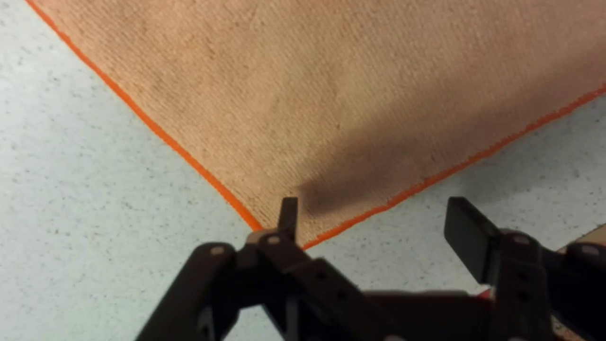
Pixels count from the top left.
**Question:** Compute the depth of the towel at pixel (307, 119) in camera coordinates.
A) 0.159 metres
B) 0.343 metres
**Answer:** A) 0.159 metres

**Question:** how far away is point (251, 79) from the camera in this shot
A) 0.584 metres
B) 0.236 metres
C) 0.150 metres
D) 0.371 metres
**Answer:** C) 0.150 metres

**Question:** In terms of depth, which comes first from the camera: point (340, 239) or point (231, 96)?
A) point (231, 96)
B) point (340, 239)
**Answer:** A) point (231, 96)

